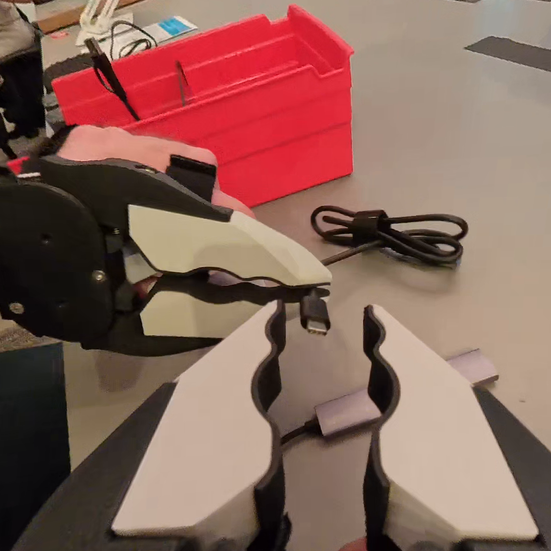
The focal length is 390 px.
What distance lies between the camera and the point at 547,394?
18.5cm

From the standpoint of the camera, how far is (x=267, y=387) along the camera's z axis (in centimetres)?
9.9

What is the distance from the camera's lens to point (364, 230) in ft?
0.987

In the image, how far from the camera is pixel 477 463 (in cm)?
6.4

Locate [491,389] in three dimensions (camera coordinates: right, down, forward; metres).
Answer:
(0.123, 0.066, 0.196)

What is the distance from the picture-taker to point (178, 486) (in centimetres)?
6.6

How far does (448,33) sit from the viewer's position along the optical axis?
625mm

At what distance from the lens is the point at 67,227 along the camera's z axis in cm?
17.6

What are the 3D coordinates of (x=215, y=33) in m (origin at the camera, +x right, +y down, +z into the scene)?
(-0.057, -0.253, 0.493)

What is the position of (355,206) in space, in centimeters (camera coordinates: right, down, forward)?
(7.7, -5.8, 36.3)

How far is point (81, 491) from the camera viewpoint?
67 millimetres

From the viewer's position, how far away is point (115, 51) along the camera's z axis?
111.3cm

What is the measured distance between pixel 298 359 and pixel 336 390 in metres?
0.037
